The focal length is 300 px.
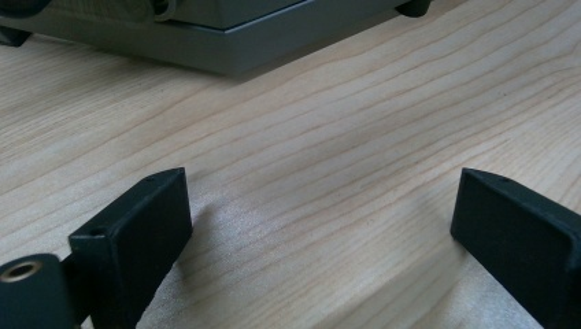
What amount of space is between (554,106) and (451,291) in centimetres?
12.3

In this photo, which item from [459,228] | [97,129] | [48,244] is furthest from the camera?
[97,129]

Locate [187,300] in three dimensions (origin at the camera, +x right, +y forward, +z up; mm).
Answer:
(-35, 100, -46)

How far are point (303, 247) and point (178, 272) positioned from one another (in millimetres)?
49

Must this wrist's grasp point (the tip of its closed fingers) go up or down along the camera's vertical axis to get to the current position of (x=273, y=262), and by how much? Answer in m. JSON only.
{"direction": "down", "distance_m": 0.032}

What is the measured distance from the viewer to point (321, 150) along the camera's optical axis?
0.146 m

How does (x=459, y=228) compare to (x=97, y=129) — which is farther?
(x=97, y=129)

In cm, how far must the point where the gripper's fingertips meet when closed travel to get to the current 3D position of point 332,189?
2.4

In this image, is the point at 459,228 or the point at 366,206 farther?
the point at 366,206

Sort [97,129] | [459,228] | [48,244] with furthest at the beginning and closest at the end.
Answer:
[97,129], [48,244], [459,228]

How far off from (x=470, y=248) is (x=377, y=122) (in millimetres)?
79

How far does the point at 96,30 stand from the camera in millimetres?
157

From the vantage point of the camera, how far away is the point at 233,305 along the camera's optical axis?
11.2 centimetres

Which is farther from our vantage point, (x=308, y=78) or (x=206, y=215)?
(x=308, y=78)

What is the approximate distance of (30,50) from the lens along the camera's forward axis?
7.15 inches

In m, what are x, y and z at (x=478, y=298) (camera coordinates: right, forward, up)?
(0.072, 0.113, -0.051)

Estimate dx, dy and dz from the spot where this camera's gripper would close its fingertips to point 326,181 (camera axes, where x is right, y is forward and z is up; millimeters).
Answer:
(7, 24, 0)

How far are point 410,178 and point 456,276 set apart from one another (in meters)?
0.044

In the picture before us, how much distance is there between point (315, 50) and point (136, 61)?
0.354 ft

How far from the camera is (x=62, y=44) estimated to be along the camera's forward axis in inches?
7.30

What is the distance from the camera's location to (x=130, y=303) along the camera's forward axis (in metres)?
0.066

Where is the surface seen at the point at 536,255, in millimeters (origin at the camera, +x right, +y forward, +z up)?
(58, 69, -21)

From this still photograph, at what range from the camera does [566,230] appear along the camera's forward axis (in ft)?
0.203

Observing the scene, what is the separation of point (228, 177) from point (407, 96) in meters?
0.106

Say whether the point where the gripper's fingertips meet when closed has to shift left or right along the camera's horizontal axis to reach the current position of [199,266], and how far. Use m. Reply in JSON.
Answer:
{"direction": "left", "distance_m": 0.042}

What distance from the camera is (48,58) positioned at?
17.8cm

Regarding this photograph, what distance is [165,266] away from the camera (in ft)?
0.268
